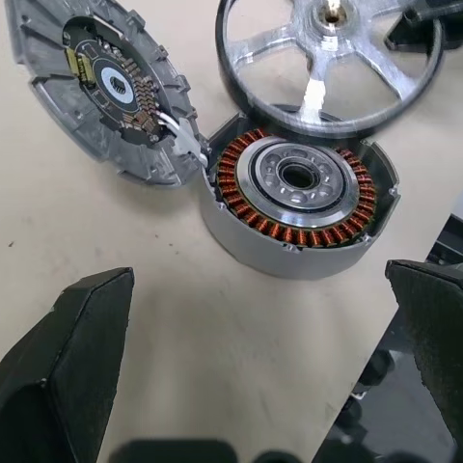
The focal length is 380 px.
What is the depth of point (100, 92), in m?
0.132
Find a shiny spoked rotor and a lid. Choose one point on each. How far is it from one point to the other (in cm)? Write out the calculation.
Shiny spoked rotor: pixel (331, 29), depth ~ 18.5 cm
Lid: pixel (104, 79), depth ~ 13.7 cm
Offset across the image ~ 10.6 cm
Depth offset = 18.5 - 13.7 = 4.8 cm
Total distance = sqrt(offset across the image**2 + depth offset**2) = sqrt(10.6**2 + 4.8**2) = 11.6 cm
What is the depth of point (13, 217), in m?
0.163
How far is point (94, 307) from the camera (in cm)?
7.8
